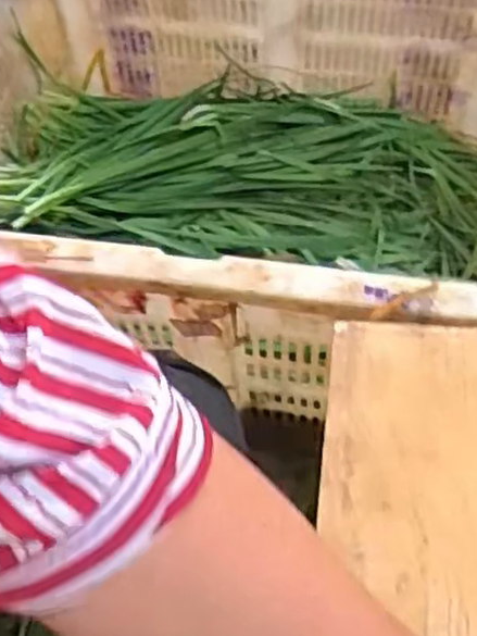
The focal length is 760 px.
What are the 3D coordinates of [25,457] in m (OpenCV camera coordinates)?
(-0.052, 0.034, 0.187)

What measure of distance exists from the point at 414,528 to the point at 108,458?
0.719ft

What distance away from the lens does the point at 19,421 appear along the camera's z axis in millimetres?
189

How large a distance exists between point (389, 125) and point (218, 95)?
20.3cm

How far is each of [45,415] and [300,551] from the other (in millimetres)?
84

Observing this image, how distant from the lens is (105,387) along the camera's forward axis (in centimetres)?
20.3

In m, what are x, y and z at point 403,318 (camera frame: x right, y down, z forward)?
(0.094, 0.000, 0.435)

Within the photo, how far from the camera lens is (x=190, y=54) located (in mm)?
863

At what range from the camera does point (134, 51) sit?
2.862ft

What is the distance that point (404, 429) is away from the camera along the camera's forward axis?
39.0cm

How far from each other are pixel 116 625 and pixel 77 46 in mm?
789

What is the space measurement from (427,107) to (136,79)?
13.50 inches

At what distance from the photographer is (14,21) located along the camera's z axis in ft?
2.816

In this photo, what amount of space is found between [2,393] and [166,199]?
61.7 cm

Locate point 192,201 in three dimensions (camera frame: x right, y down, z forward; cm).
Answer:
(-4.7, -12.0, 77.9)

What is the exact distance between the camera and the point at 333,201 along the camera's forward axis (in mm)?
776

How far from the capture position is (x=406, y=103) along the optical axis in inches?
33.58

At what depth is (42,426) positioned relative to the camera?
0.192m
